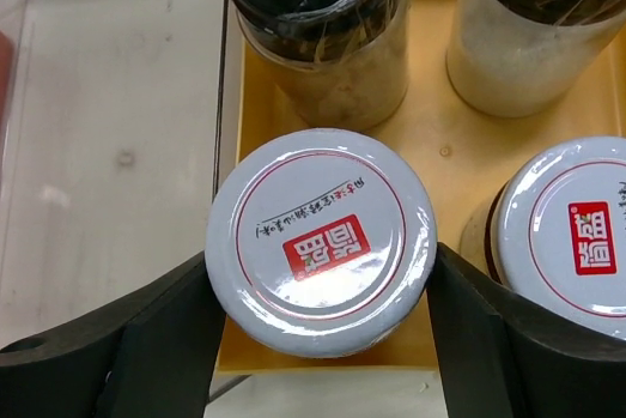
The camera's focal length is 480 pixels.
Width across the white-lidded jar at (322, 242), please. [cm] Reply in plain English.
The white-lidded jar at (322, 242) is roughly 6.0 centimetres across.
